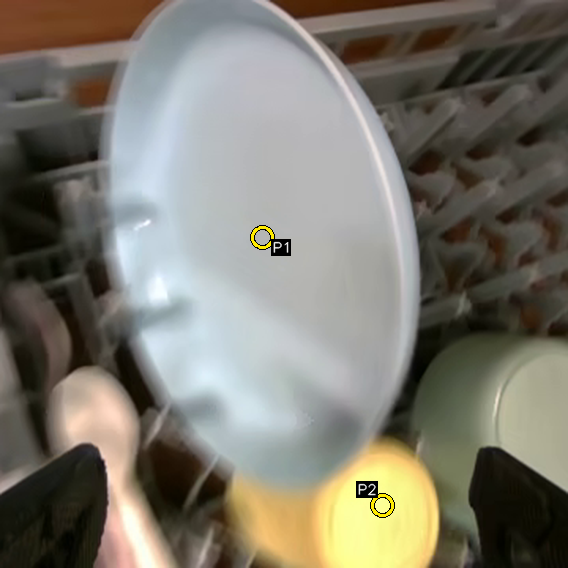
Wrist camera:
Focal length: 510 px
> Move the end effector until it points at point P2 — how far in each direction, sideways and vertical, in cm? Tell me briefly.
3.6 centimetres right and 8.9 centimetres down.
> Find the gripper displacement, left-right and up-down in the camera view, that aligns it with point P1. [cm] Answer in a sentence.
Correction is 1.1 centimetres left and 0.5 centimetres up.
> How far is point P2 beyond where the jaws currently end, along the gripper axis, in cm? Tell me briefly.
Approximately 7.2 centimetres.
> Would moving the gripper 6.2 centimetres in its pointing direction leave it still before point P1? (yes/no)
Yes.
